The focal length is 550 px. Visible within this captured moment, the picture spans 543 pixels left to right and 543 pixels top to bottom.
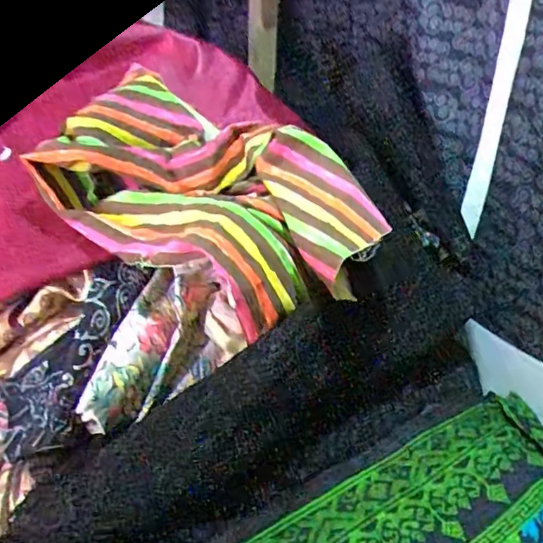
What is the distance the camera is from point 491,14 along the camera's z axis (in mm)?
696

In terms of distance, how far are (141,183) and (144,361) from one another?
19.1 cm

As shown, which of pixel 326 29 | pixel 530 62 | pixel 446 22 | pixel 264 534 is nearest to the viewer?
pixel 264 534

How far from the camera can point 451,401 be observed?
0.68 meters

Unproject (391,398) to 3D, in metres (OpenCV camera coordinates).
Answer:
(0.134, 0.142, 0.609)

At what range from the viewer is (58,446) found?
524 millimetres

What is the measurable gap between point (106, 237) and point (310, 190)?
212 mm

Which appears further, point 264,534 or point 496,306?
point 496,306

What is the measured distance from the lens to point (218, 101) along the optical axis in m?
0.73

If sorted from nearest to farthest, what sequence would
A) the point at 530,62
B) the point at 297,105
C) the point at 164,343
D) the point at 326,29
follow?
the point at 164,343 < the point at 530,62 < the point at 326,29 < the point at 297,105

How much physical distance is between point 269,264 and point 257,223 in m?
0.04

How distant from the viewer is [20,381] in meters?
0.57

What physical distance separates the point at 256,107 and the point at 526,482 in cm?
56.6

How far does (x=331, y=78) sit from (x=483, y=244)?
0.46 meters

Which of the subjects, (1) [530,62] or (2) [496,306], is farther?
(2) [496,306]

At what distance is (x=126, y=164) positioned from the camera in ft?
1.86

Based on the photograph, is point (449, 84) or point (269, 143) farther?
point (449, 84)

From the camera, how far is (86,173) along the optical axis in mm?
576

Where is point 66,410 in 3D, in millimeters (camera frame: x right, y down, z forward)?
(-204, 138, 543)

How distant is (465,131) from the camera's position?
0.79 m

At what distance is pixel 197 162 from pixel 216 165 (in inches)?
0.77

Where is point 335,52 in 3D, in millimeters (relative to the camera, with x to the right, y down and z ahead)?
(113, -388, 967)

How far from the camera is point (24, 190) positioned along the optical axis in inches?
22.72
